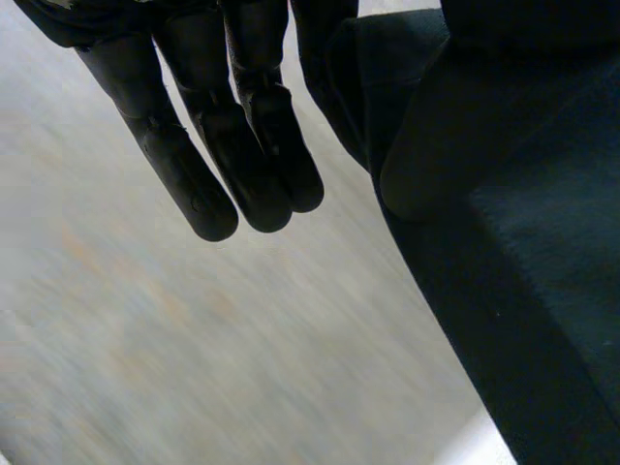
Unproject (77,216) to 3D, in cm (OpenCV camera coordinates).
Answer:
(-33.1, -2.7, 53.7)

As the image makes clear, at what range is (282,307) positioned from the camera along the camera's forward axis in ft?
1.83

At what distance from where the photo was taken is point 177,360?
543 millimetres

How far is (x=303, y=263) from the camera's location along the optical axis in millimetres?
561

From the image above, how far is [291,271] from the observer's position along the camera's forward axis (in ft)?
1.84

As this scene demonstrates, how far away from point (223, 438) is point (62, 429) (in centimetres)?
22.0

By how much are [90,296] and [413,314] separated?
46.7 centimetres

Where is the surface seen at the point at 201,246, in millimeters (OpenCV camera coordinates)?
(-158, 16, 553)

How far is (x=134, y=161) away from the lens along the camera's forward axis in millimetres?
545

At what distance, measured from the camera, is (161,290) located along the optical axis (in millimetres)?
546

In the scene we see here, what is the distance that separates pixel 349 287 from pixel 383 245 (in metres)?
0.08

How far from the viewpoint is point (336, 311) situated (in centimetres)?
56.5

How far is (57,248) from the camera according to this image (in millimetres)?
533

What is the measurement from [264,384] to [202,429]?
0.11 meters

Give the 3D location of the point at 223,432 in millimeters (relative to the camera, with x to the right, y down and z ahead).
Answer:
(-126, 283, 543)

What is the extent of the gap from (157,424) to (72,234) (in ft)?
0.97

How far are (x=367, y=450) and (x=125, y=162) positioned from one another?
1.795 feet

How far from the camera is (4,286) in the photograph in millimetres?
523
